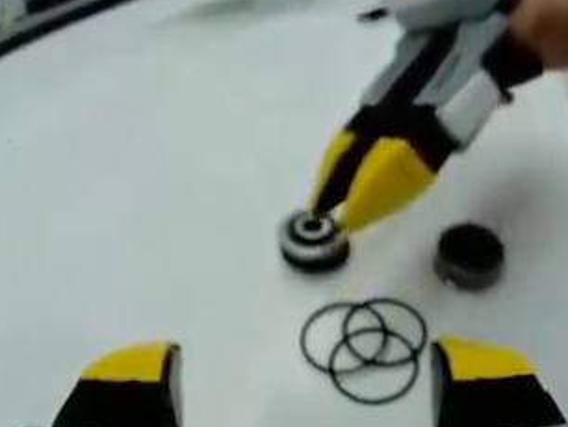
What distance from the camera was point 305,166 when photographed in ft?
1.02

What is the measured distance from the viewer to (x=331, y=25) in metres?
0.62

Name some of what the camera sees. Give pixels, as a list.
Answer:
- rings (362, 346)

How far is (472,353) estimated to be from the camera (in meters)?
0.09

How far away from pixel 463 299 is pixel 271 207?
0.467 feet

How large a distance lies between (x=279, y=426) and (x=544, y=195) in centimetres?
24.8

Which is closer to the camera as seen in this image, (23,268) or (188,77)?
(23,268)

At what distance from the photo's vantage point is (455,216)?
25.3cm

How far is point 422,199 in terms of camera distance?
0.27m

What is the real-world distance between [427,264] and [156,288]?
0.16 meters

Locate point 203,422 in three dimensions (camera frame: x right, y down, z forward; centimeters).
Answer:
(-3.8, 10.0, 16.6)

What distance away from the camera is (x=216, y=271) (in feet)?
0.78

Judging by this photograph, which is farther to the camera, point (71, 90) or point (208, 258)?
point (71, 90)

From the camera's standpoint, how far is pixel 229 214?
275 mm

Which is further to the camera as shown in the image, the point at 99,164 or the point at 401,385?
the point at 99,164

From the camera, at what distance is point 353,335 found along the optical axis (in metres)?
0.20

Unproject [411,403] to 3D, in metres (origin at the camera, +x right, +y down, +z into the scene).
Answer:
(0.058, 0.091, 0.164)

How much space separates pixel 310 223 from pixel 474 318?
0.361ft
